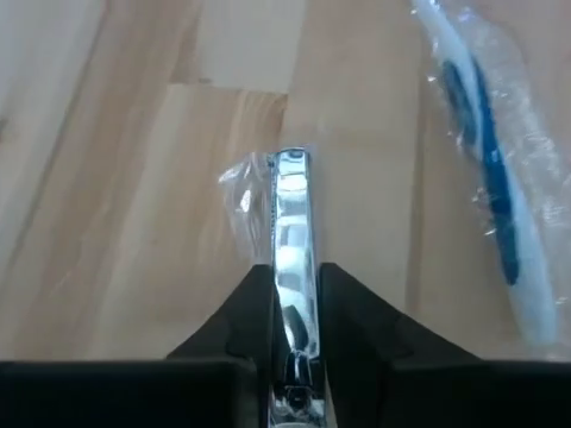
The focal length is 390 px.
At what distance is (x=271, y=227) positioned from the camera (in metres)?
0.107

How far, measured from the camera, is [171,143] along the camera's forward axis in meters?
0.120

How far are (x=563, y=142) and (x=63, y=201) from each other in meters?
0.149

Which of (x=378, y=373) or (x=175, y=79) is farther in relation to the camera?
(x=175, y=79)

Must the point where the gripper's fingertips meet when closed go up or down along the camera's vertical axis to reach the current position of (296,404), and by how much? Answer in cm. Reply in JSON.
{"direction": "down", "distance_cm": 2.5}

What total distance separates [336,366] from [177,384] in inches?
2.21

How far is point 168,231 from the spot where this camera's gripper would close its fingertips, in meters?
0.041

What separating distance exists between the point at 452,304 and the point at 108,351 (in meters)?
0.092

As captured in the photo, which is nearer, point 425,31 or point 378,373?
point 378,373

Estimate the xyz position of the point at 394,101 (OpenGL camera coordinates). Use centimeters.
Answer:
(3.3, 3.4, -12.0)

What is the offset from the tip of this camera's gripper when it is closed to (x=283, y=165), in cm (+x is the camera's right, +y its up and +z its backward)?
(-0.5, 3.4, -0.1)

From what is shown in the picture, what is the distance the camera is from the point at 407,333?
6.7cm

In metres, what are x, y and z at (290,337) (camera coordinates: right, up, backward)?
(0.001, -0.030, -0.094)

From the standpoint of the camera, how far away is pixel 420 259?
0.340 feet

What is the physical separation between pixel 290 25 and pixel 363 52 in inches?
1.05

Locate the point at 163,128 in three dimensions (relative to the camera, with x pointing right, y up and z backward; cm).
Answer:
(-3.9, 2.7, -12.2)

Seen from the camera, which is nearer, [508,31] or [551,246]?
[551,246]

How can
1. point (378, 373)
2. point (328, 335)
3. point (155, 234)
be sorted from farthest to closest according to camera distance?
point (155, 234) > point (328, 335) > point (378, 373)

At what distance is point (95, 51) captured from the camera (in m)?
0.133

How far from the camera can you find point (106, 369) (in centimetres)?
3.3

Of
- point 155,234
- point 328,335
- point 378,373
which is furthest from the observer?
point 155,234

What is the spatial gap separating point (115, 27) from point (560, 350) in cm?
16.7

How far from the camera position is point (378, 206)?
0.356ft

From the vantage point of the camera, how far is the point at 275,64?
0.416 ft

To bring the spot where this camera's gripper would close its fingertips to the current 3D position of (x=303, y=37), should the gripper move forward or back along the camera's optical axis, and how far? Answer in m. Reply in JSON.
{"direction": "forward", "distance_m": 0.020}

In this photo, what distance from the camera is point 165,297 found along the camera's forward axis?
0.106 meters

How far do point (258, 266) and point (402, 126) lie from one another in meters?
0.060
